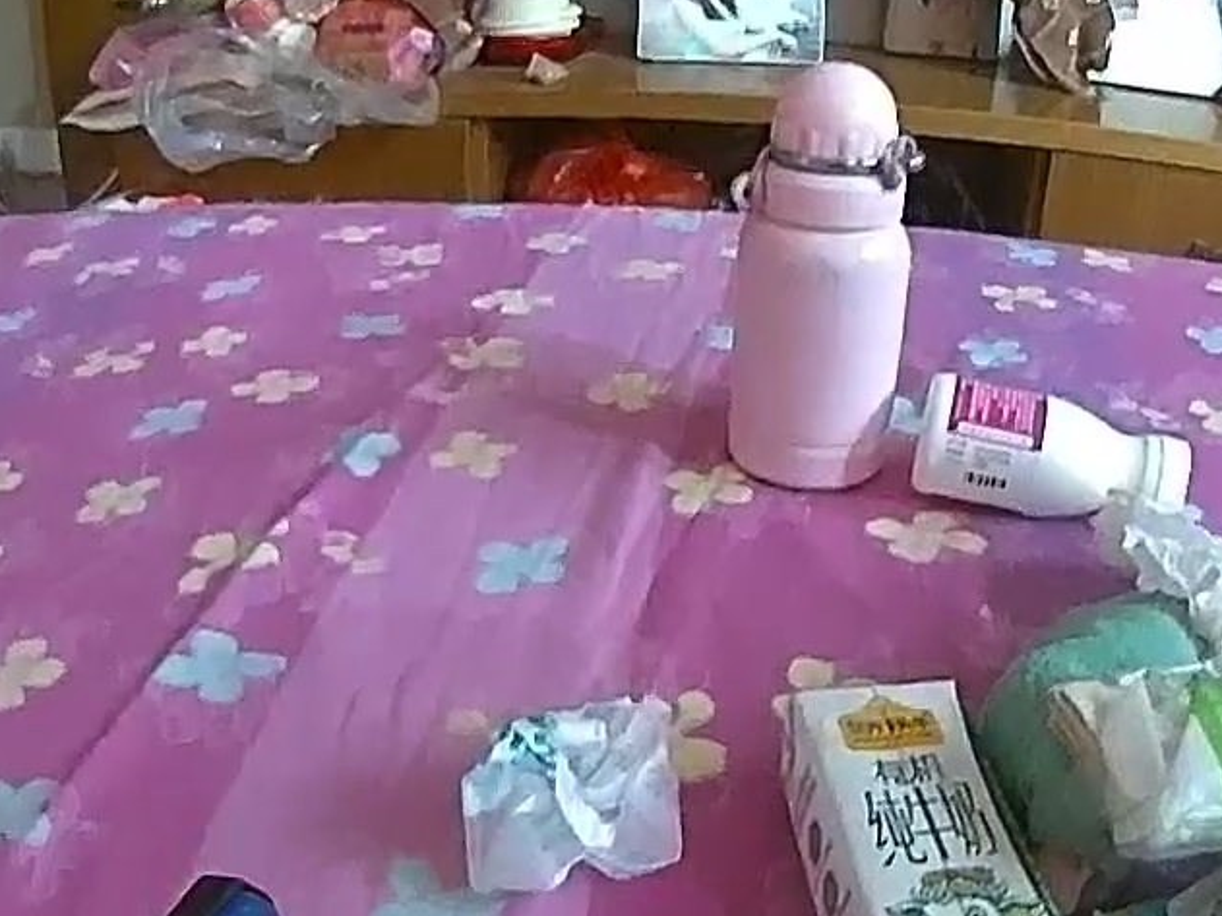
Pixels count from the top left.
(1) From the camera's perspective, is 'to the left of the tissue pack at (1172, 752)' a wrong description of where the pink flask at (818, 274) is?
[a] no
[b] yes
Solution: a
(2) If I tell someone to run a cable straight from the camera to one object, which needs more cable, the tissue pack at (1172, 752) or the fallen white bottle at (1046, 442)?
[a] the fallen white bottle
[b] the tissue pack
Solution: a
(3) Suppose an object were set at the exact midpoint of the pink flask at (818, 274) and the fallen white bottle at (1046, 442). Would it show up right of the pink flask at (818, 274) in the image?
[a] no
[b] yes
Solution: b
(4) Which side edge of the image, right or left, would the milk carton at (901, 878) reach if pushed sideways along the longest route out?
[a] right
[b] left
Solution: b
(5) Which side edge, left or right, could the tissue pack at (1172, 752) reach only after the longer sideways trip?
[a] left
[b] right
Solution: a
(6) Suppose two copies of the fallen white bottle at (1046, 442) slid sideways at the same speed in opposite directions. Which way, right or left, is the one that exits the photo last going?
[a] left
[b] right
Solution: a
